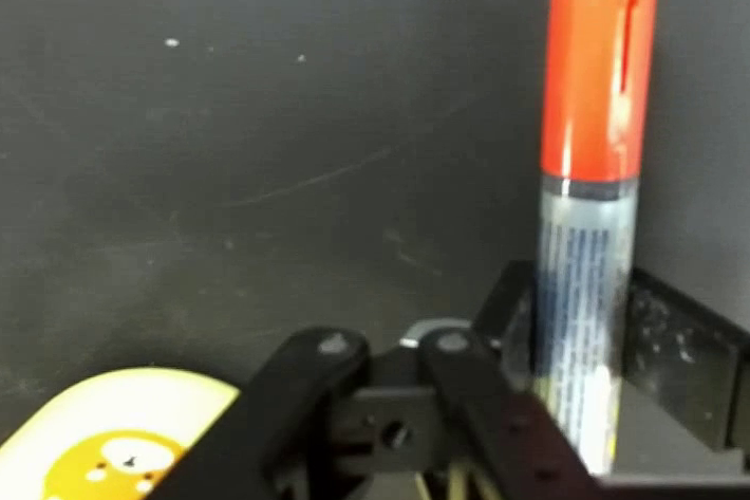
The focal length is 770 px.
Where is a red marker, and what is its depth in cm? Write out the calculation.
Pixel: (587, 228)
Edges: (540, 213), (635, 221)
Apparent size = sqrt((635 - 540)^2 + (221 - 213)^2) = 95 px
Actual size: about 1.8 cm
Distance = focal length * actual size / apparent size = 770 * 1.8 / 95 = 14.6 cm
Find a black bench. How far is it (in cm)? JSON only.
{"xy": [20, 153], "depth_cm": 18.2}
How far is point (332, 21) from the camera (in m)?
0.163
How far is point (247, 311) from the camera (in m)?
0.193
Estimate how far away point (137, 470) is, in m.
0.159
